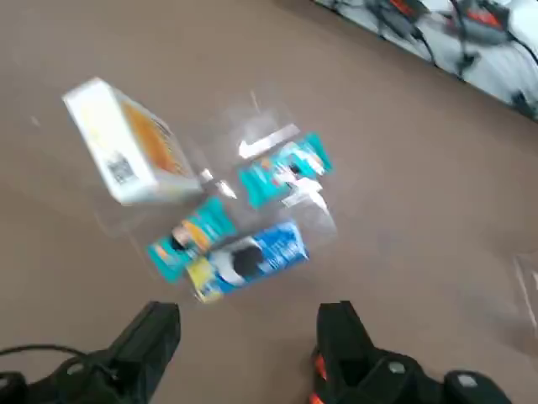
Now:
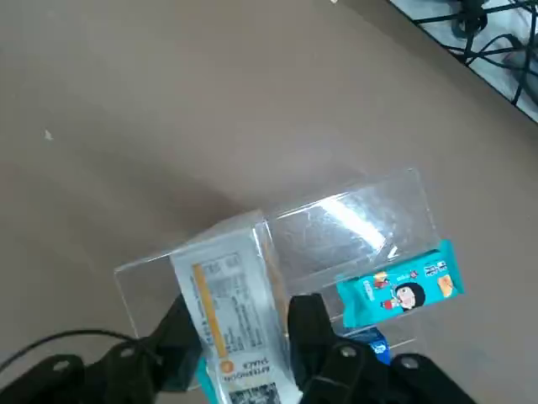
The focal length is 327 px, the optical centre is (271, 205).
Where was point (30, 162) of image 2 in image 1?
[23, 142]
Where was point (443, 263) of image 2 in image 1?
[309, 144]
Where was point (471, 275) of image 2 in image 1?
[370, 173]
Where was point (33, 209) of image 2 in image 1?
[30, 177]
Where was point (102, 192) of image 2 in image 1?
[78, 156]
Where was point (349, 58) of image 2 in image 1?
[244, 23]
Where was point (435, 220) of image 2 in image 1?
[332, 134]
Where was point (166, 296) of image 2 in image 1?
hidden
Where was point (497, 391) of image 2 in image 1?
[409, 263]
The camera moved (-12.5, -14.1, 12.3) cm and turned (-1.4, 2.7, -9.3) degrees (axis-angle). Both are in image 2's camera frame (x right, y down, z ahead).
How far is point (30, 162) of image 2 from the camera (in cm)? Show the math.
Match in image 1: (23, 142)
Lens distortion: small
Without the rotation = (23, 142) rotated by (1.4, -2.7, 9.3) degrees = (11, 89)
Parallax in y = 89 - 162 = -73 px
Pixels from centre = 89 - 205 = -116 px
Depth = (focal length × move down - pixels from centre × move ahead) / parallax = (327 × (-14.1) - (-116) × 12.3) / (-73) = (-4610.7 - (-1426.8)) / (-73) = -3183.9 / (-73) = 43.6 cm
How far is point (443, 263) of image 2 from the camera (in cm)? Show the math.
Match in image 1: (309, 144)
Lens distortion: small
Without the rotation = (309, 144) rotated by (1.4, -2.7, 9.3) degrees = (304, 142)
Parallax in x = 304 - 443 = -139 px
Pixels from centre = 304 - 271 = 33 px
Depth = (focal length × move right - pixels from centre × move ahead) / parallax = (327 × (-12.5) - 33 × 12.3) / (-139) = (-4087.5 - 405.9) / (-139) = -4493.4 / (-139) = 32.3 cm
